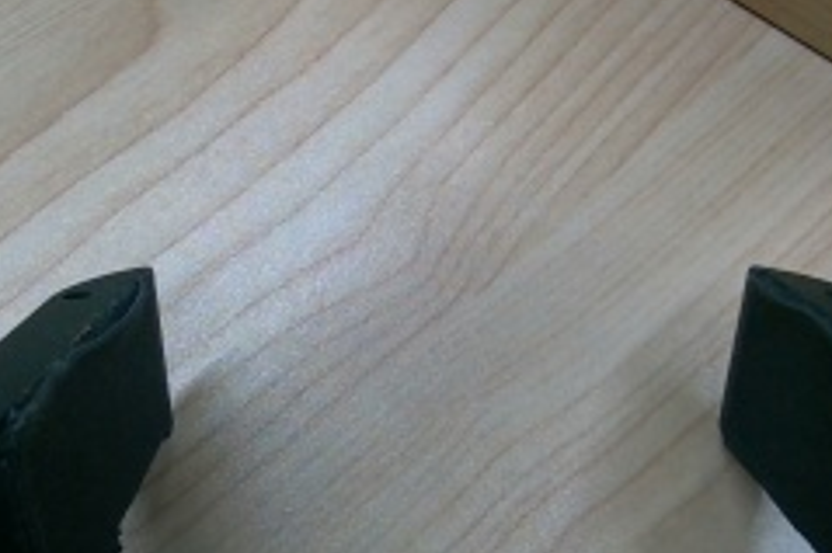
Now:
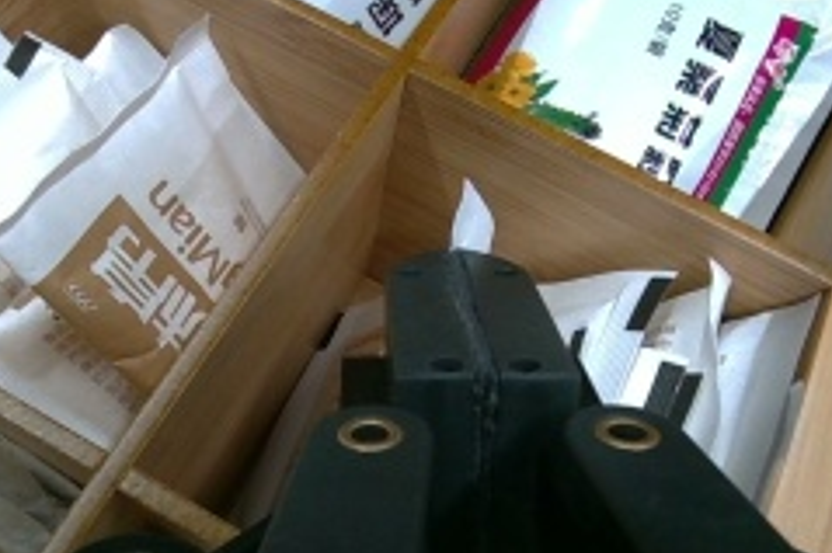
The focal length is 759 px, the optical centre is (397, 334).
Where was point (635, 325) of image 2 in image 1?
out of view
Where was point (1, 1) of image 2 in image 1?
out of view
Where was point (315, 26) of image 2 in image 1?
out of view
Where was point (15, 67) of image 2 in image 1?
out of view
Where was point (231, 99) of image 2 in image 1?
out of view
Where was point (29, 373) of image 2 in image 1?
out of view
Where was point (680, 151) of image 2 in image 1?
out of view
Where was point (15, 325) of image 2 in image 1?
out of view
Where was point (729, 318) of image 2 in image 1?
out of view
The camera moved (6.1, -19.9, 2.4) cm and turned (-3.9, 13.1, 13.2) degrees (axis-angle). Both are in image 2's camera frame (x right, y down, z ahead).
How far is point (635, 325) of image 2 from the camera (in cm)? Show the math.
Match in image 1: out of view, so can't triangulate
Depth by eye ≈ 10.8 cm
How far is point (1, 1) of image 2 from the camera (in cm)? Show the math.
Match in image 1: out of view, so can't triangulate
Depth by eye ≈ 12.3 cm
